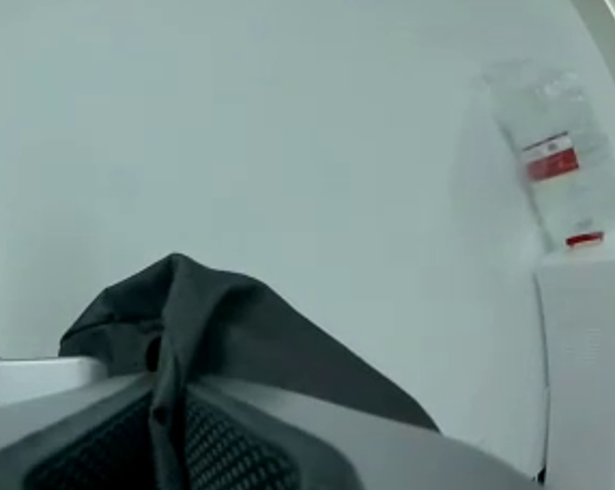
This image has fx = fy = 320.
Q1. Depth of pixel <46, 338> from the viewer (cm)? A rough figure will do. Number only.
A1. 54

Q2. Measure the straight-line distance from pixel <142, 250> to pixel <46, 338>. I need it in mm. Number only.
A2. 299

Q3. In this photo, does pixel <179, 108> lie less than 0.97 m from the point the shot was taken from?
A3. Yes.

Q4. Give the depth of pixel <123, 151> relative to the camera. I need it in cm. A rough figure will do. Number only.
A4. 61

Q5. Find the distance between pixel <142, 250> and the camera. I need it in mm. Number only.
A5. 624

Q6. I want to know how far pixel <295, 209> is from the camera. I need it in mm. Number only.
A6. 753

